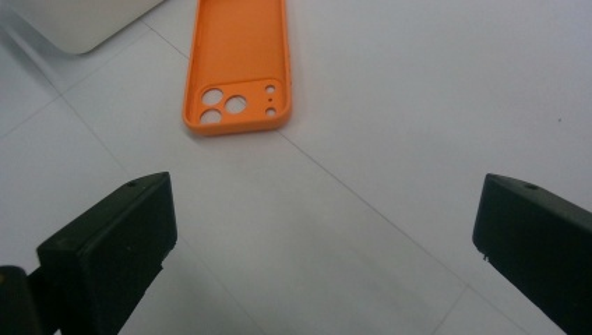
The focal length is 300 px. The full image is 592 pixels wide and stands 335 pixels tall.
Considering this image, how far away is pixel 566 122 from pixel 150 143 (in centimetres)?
27.8

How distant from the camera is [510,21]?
0.229 meters

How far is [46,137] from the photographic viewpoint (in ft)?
0.752

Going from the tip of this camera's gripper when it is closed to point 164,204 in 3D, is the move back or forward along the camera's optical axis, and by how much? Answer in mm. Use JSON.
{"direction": "back", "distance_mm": 28}

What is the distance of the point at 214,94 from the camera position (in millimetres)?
229

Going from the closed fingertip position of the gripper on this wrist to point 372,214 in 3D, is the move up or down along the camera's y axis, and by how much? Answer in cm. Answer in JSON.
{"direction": "down", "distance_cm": 2.2}

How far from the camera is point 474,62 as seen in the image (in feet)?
0.712

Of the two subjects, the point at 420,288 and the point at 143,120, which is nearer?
the point at 420,288

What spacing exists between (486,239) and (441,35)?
0.640 feet

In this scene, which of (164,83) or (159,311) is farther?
(164,83)

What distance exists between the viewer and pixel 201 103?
22.4 centimetres

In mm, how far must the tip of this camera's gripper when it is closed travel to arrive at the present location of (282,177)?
85

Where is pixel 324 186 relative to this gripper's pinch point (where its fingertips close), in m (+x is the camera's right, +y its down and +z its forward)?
(0.009, 0.006, 0.078)

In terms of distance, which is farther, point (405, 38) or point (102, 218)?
point (405, 38)

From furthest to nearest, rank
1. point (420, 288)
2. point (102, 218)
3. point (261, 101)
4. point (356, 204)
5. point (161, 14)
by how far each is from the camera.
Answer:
1. point (161, 14)
2. point (261, 101)
3. point (356, 204)
4. point (420, 288)
5. point (102, 218)

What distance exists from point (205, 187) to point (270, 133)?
0.185 feet

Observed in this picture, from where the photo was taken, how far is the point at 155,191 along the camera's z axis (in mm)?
80

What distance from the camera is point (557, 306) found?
6.9cm

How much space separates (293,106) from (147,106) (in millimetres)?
113

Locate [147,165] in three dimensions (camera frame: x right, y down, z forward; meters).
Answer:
(-0.103, -0.001, 0.210)

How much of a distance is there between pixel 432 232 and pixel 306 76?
138mm

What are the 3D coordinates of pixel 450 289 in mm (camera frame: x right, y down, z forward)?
(82, 65, 160)

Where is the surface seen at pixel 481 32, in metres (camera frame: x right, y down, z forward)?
(0.140, -0.101, 0.227)

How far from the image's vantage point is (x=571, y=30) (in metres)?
0.220

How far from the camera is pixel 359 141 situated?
0.658 feet

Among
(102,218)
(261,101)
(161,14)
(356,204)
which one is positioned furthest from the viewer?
(161,14)

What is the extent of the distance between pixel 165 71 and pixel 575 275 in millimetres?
263
